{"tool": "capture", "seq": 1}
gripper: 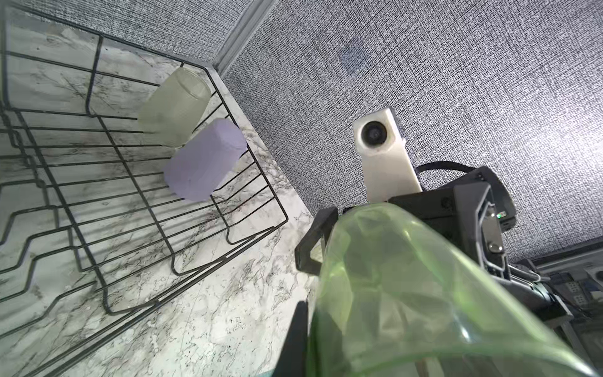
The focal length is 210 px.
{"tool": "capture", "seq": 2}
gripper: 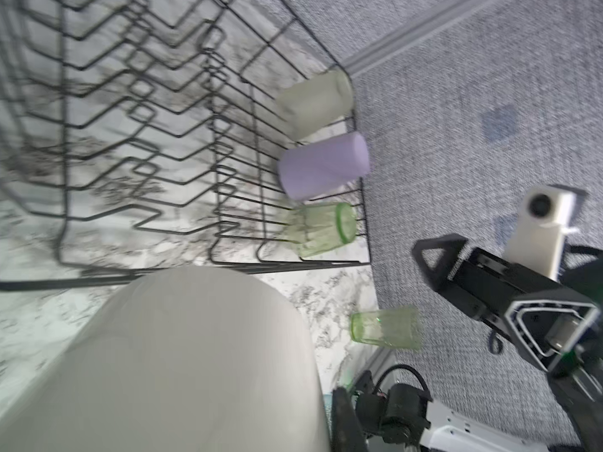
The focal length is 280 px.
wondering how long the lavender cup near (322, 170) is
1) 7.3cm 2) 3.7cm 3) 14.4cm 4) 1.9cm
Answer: 3
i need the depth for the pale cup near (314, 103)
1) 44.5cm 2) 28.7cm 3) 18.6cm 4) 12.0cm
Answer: 1
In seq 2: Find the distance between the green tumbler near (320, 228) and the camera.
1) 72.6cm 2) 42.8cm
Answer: 2
